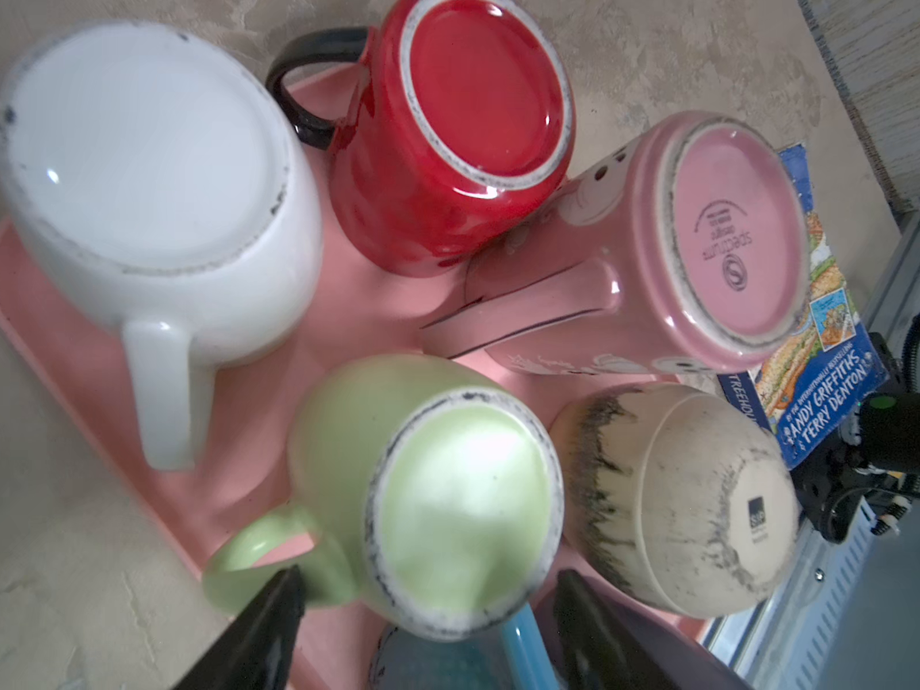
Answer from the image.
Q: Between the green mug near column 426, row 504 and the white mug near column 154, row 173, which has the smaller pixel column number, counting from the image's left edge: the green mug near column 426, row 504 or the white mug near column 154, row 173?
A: The white mug
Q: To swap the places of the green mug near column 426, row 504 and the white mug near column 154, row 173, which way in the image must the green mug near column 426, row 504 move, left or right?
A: Left
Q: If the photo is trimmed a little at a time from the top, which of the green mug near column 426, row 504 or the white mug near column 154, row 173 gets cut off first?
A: The white mug
